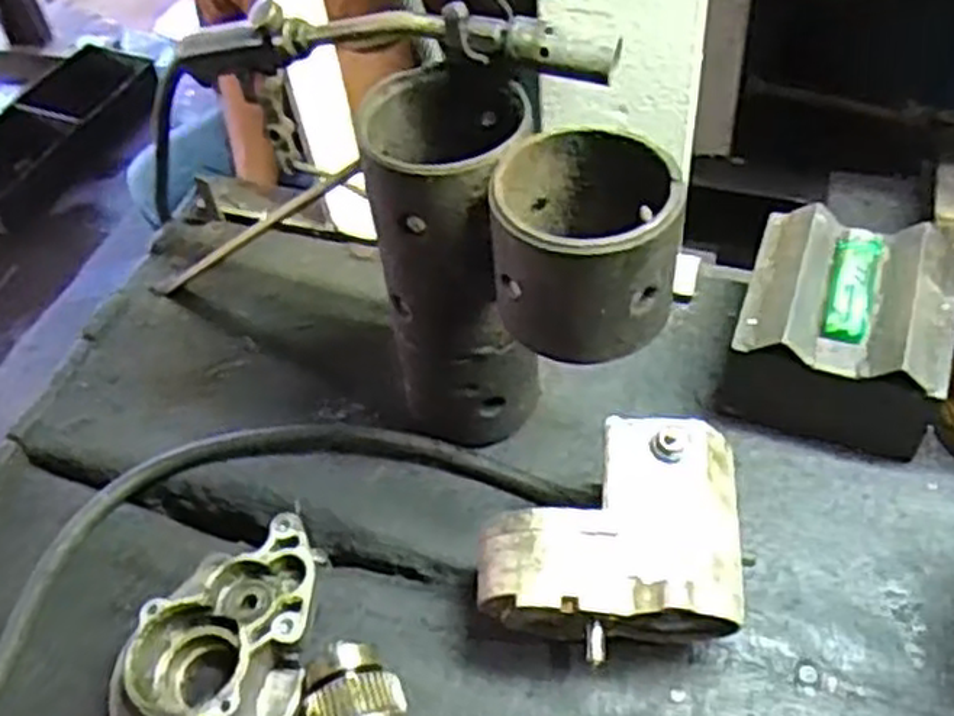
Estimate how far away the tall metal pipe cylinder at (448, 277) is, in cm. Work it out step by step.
Edge pixels: (446, 62), (455, 443)
Physical size: about 22.4 cm
Size in the image = sqrt((455 - 446)^2 + (443 - 62)^2) = 381 px
Focal length: about 960 px
Depth = focal length * physical size / size in the image = 960 * 22.4 / 381 = 56.4 cm
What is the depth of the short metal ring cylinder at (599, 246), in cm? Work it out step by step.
Edge pixels: (588, 128), (588, 364)
Physical size: about 11.5 cm
Size in the image = 364 - 128 = 236 px
Depth = focal length * physical size / size in the image = 960 * 11.5 / 236 = 46.8 cm
